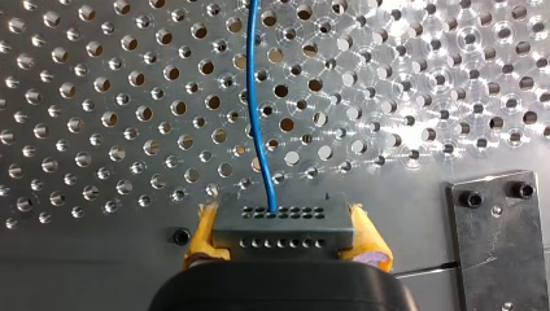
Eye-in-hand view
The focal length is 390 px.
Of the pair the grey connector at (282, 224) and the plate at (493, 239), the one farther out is the plate.
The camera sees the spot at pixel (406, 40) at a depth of 223 mm.
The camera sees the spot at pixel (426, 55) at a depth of 224 mm.
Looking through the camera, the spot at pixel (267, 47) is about 222 mm away.
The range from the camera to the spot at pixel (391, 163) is 230 mm.
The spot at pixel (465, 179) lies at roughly 231 mm from the camera.
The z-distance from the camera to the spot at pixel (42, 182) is 229 mm.
